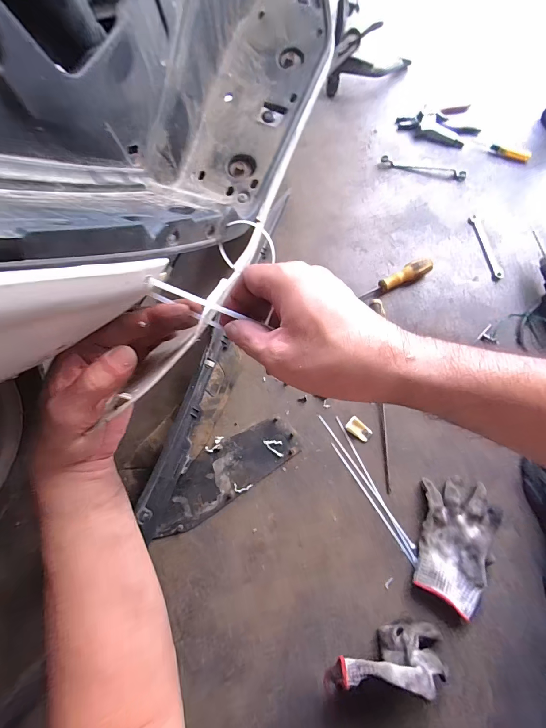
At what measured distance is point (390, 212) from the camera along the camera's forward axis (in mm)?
722

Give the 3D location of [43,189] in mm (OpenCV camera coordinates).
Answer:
(-146, -111, 206)

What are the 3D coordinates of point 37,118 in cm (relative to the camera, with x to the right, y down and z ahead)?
(-14.7, -15.3, 20.2)

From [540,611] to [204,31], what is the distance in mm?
870

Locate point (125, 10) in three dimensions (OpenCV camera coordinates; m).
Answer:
(-0.110, -0.264, 0.242)

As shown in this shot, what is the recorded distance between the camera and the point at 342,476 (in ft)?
1.780

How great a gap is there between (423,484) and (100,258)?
55.2 cm

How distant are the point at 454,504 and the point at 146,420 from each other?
0.516 metres

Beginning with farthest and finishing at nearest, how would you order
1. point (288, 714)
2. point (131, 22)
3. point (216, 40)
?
point (288, 714)
point (216, 40)
point (131, 22)

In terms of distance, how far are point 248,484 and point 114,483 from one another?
295mm

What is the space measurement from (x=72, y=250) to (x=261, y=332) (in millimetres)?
107

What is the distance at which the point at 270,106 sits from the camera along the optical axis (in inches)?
15.20

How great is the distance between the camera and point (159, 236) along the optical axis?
201 mm

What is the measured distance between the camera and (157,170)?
0.321 metres

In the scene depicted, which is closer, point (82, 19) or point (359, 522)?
point (82, 19)

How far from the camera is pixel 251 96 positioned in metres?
0.386

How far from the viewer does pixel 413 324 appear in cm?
62.0

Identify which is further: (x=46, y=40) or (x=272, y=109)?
(x=272, y=109)

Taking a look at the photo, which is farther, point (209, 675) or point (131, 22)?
point (209, 675)

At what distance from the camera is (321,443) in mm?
558

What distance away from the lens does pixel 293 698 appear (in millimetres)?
454

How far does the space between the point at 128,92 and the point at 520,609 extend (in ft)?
2.601

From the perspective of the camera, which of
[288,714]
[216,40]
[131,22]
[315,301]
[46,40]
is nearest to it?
[315,301]
